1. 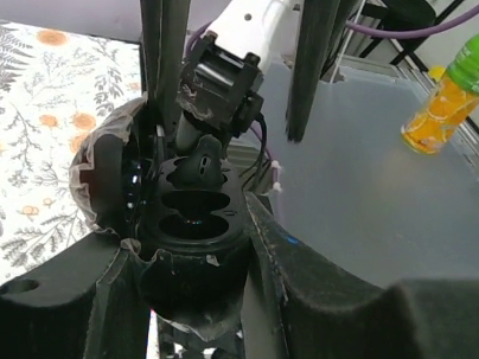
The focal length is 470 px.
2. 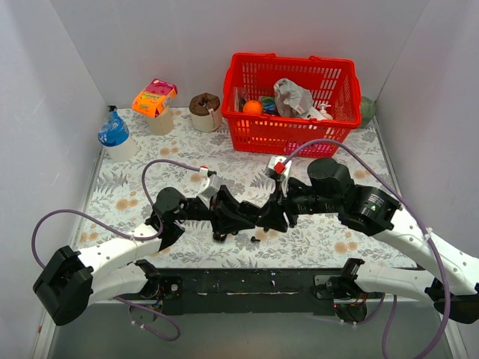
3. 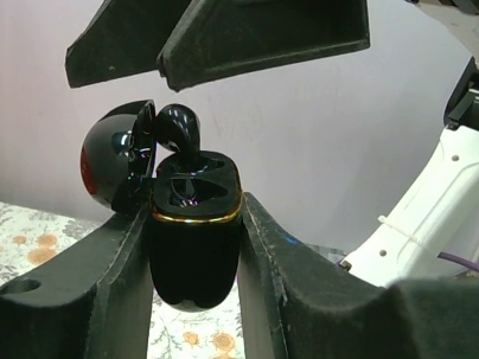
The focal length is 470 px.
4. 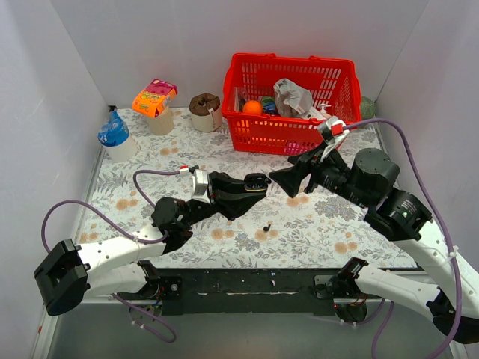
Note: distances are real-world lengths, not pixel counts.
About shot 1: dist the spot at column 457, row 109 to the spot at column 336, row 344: 69.3 centimeters
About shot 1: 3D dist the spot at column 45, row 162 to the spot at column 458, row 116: 55.1 centimeters
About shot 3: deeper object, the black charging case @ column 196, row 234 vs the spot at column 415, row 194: the spot at column 415, row 194
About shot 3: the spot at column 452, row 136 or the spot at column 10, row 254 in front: the spot at column 452, row 136
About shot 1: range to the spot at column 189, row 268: 9.3 centimeters
